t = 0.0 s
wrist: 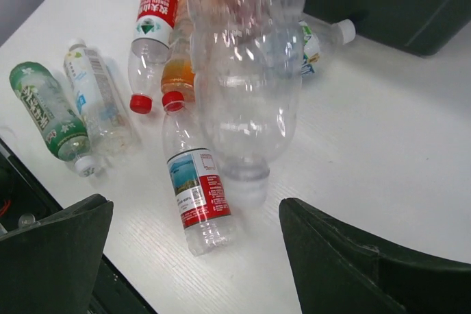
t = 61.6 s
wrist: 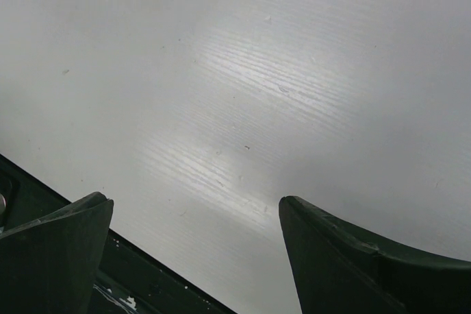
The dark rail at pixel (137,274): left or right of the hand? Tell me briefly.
My answer: left.
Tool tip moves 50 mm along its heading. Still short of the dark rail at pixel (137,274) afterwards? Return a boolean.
False
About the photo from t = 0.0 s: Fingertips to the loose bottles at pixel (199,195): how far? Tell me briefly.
About 209 mm from the loose bottles at pixel (199,195).
